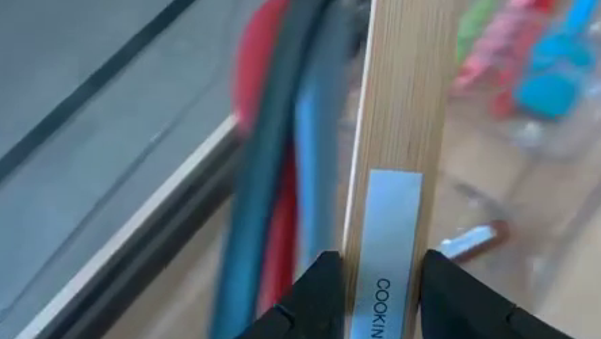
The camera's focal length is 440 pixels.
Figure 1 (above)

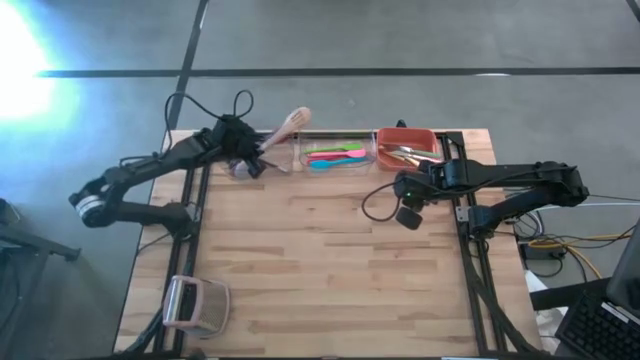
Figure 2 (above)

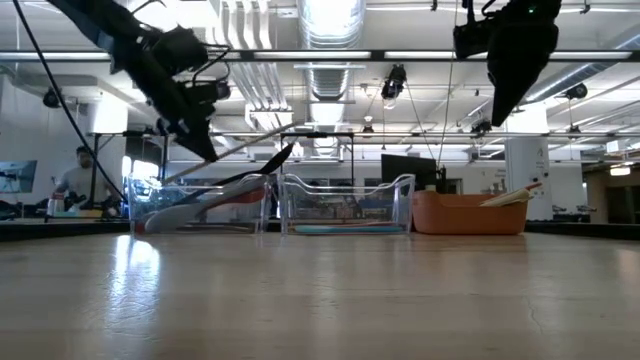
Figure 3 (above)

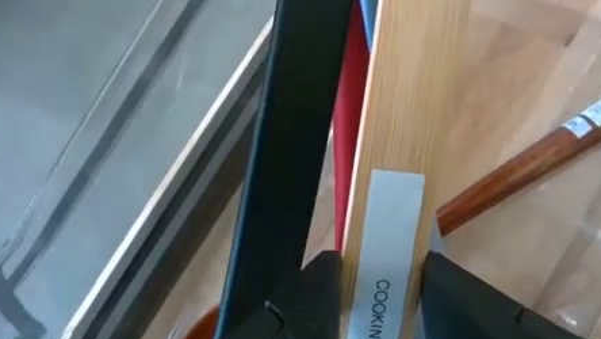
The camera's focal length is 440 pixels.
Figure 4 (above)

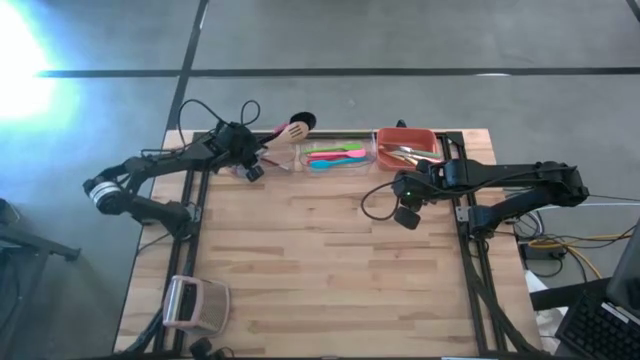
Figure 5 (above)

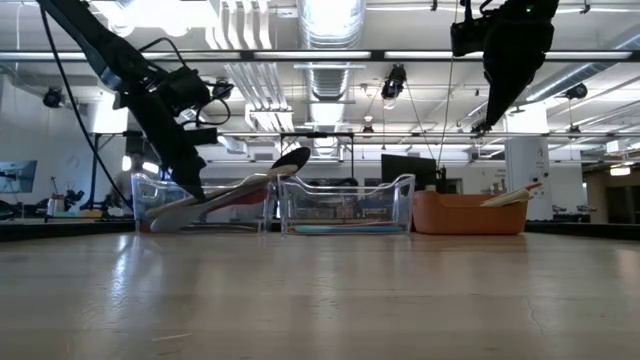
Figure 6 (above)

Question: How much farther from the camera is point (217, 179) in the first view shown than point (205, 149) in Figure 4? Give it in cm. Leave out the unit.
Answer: 6.8

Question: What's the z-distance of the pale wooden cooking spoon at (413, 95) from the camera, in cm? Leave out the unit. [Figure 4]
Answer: 8.9

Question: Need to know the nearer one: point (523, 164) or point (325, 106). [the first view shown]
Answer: point (325, 106)

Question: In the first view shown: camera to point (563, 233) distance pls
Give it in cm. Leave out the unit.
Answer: 22.9

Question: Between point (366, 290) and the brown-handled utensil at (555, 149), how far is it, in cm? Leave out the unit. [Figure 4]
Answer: 10.3

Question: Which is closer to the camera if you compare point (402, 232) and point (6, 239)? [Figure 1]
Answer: point (402, 232)

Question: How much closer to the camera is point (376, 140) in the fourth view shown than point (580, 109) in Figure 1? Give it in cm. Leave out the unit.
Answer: 16.8

